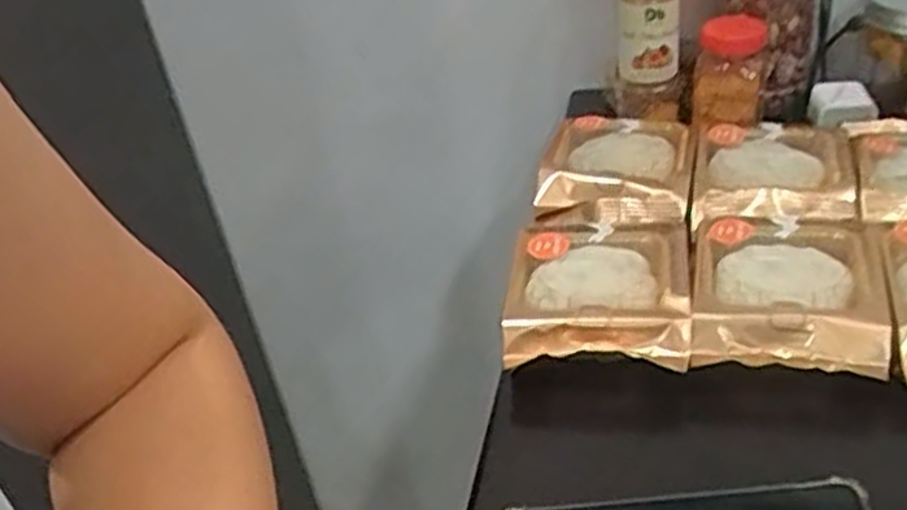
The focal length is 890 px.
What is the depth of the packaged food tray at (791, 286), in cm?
49.5
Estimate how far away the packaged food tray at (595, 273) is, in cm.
51.1
